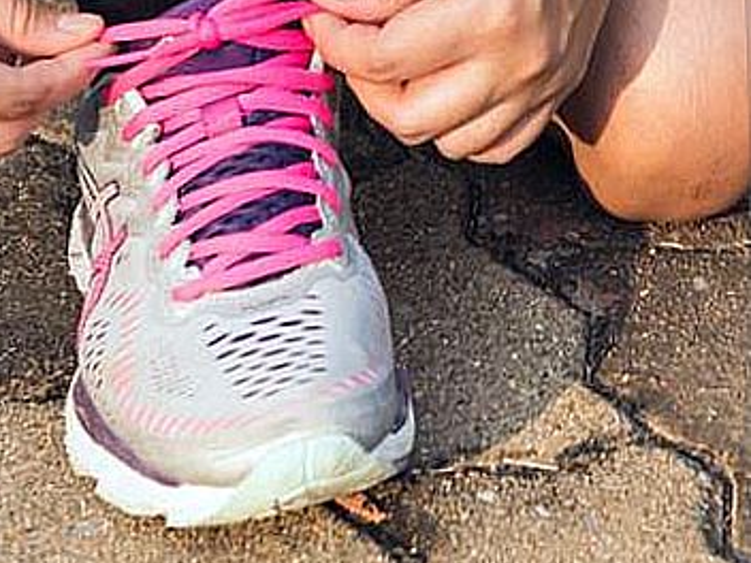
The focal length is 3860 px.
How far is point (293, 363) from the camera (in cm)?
115.7
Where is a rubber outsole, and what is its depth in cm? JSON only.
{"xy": [259, 485], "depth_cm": 114.2}
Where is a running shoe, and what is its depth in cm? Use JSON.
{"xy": [225, 276], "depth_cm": 117.9}
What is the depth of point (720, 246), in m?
1.324
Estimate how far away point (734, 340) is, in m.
1.279
